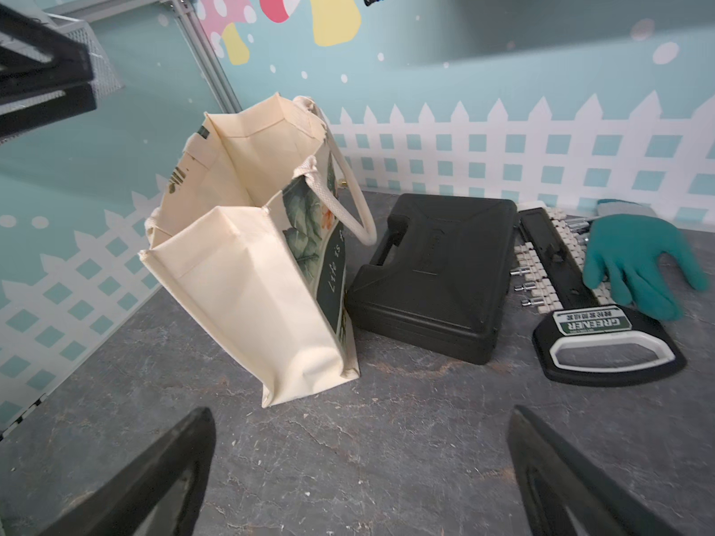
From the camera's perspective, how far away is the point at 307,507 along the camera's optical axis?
0.317m

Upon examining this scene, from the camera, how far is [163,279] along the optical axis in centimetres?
23.9

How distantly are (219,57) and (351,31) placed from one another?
0.378m

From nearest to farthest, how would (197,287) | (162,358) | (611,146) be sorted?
(197,287)
(611,146)
(162,358)

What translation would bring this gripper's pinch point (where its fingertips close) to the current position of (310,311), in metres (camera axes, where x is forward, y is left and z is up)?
(0.207, 0.049, 0.008)

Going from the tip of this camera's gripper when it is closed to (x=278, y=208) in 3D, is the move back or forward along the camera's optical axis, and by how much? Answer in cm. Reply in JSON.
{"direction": "forward", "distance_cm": 14.7}

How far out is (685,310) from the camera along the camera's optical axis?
0.340 m

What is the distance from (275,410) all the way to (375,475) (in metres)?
0.150

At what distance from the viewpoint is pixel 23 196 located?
19.99 inches

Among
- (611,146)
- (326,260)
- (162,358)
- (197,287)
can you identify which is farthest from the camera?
(162,358)

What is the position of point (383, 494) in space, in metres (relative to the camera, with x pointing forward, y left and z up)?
(0.307, -0.027, -0.212)

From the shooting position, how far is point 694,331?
0.324 metres

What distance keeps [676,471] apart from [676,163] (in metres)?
0.366

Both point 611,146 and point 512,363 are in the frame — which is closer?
point 512,363

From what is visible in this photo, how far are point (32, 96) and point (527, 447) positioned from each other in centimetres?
24.7

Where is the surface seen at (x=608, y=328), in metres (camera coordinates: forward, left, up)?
(0.336, -0.284, -0.063)

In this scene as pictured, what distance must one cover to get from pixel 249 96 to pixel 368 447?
0.756m

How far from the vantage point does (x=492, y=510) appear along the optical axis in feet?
0.908

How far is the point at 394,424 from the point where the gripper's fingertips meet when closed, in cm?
27.9

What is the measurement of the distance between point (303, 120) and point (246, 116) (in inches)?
3.45

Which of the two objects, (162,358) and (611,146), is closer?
(611,146)

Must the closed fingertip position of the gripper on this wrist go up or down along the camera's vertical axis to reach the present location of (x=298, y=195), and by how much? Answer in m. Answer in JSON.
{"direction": "up", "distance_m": 0.110}

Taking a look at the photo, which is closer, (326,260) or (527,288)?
(326,260)

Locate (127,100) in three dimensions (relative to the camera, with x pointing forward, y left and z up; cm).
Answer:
(59.6, 45.9, 31.1)

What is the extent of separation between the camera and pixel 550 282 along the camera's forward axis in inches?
15.71

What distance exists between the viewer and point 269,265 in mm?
277

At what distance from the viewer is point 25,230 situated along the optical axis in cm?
51.9
